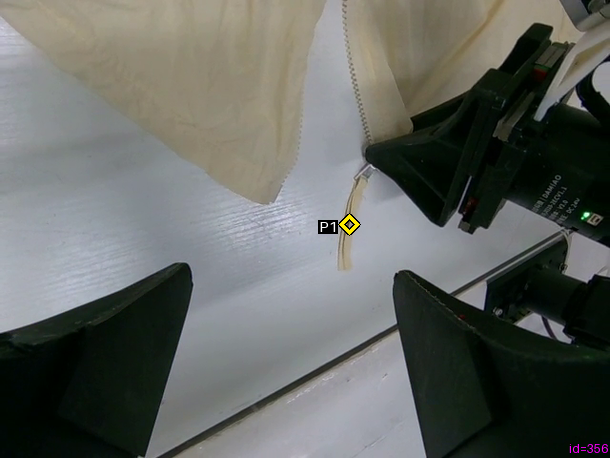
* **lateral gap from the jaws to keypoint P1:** Right by 4.1 cm.
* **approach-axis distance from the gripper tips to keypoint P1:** 11.4 cm.
